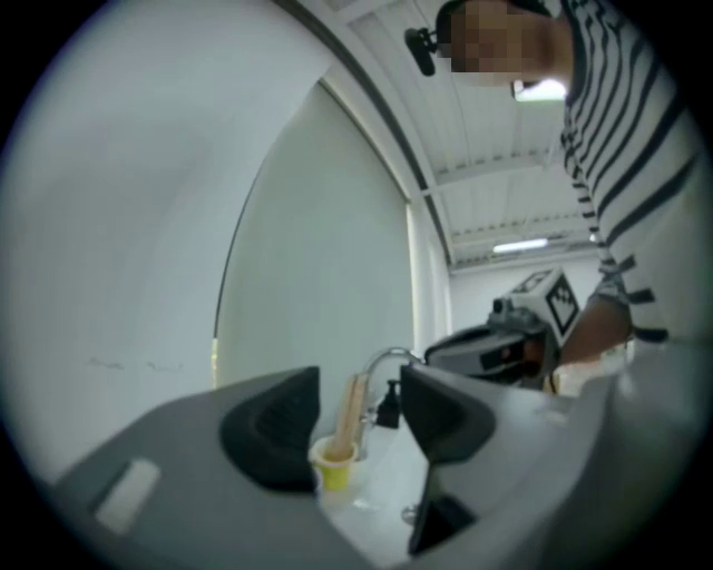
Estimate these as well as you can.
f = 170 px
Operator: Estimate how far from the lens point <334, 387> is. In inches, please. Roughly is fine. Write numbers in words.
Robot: twenty-one inches
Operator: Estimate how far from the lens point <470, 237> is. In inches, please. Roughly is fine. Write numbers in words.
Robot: one hundred thirteen inches
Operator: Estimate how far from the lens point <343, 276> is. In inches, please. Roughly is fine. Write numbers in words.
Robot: twenty-seven inches
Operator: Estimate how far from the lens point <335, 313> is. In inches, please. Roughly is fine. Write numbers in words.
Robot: twenty-four inches
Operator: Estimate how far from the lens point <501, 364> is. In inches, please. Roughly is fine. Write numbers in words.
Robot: five inches
